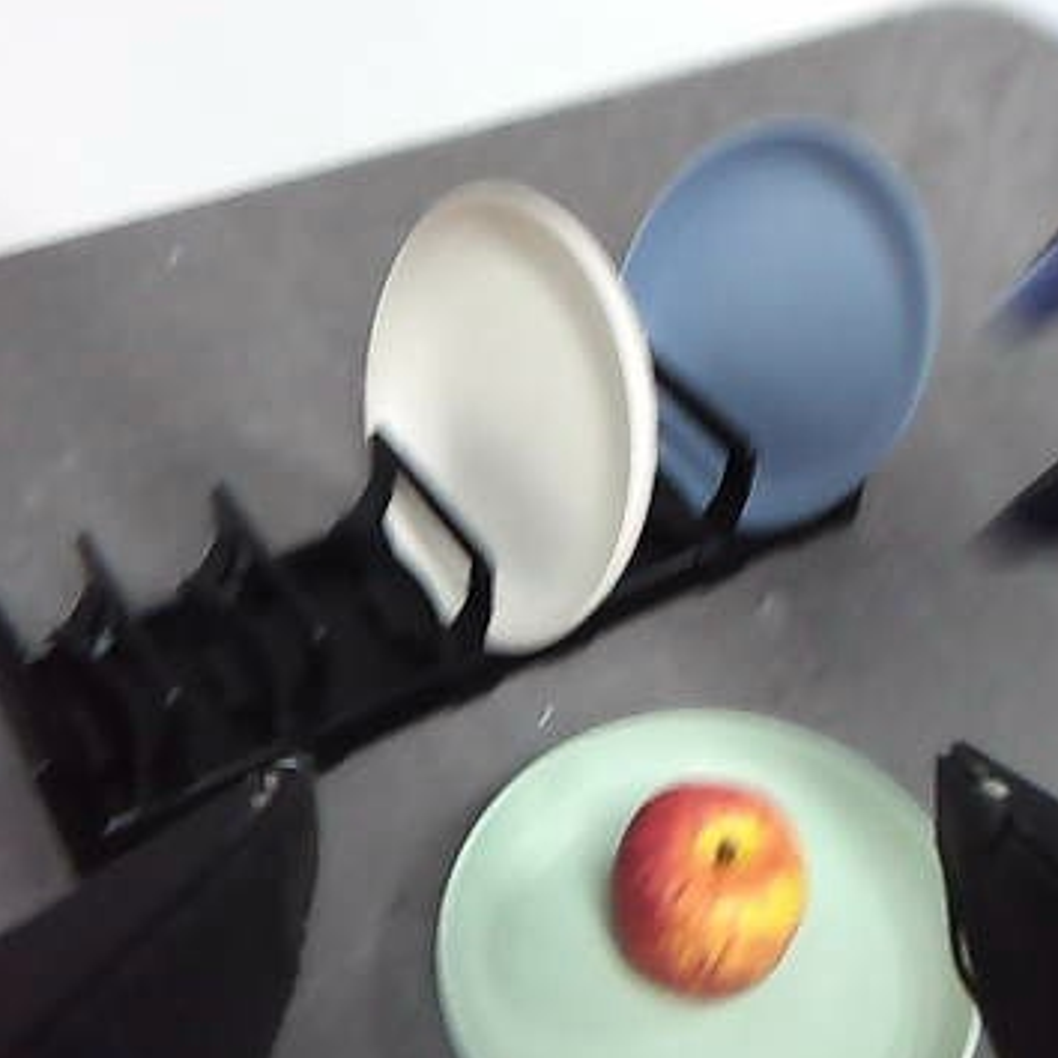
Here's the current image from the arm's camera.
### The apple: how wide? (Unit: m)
approximately 0.072 m

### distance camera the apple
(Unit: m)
approximately 0.480 m

